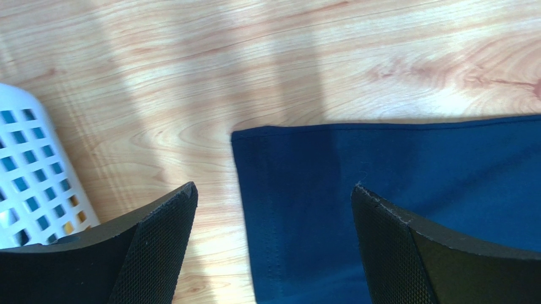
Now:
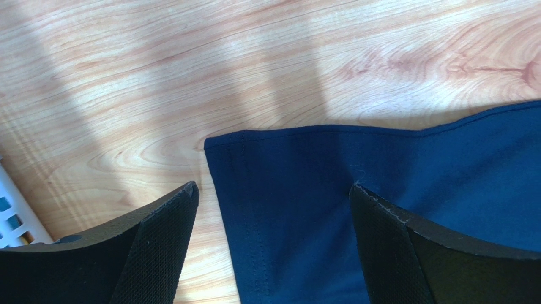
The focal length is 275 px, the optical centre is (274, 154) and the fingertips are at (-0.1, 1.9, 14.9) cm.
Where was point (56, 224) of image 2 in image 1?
[96, 192]
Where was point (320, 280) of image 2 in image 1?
[329, 266]
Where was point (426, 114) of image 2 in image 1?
[442, 118]
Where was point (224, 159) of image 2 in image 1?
[247, 151]
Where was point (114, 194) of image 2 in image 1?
[150, 169]
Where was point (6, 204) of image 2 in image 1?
[59, 169]
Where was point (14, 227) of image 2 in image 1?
[65, 190]
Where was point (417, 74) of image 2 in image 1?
[437, 81]
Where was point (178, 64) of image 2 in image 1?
[222, 56]
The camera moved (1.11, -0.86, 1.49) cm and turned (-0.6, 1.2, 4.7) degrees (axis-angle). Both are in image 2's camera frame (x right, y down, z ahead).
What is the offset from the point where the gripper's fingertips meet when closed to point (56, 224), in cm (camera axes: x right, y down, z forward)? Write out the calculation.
In image 1: (96, 192)
Lens distortion: small
Corrected for the turn = (96, 192) rotated by (0.6, -1.2, -4.7) degrees = (92, 204)
Parallax in x = 92 − 56 = 36 px
Pixels from centre = 92 − 274 = -182 px
Depth = (focal length × move right − pixels from centre × move ahead) ÷ parallax = (275 × 1.11 − (-182) × 1.49) ÷ 36 = (305.25 − (-271.18)) ÷ 36 = 576.43 ÷ 36 = 16.0 cm
Right of the camera ≈ -12.9 cm
Down from the camera ≈ 4.1 cm
Offset = (right, down, depth) − fingertips = (-12.9, 4.1, 16.0) − (-0.1, 1.9, 14.9) = (-12.8, 2.2, 1.1) cm
Between the fingers? no
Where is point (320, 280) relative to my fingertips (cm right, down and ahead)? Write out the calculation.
In image 1: (329, 266)
Lens distortion: small
Corrected for the turn = (329, 266) rotated by (0.6, -1.2, -4.7) degrees = (332, 258)
Parallax in y = 258 − 280 = -22 px
Pixels from centre = 258 − 154 = 104 px
Depth = (focal length × move down − pixels from centre × move ahead) ÷ parallax = (275 × (-0.86) − 104 × 1.49) ÷ (-22) = (-236.5 − 154.96) ÷ (-22) = -391.46 ÷ (-22) = 17.8 cm
Right of the camera = (x − centre x) × depth ÷ focal length = (320 − 274) × 17.8 ÷ 275 = 3.0 cm
Down from the camera = (y − centre y) × depth ÷ focal length = (280 − 154) × 17.8 ÷ 275 = 8.2 cm
Offset = (right, down, depth) − fingertips = (3.0, 8.2, 17.8) − (-0.1, 1.9, 14.9) = (3.1, 6.3, 2.9) cm
Between the fingers? no
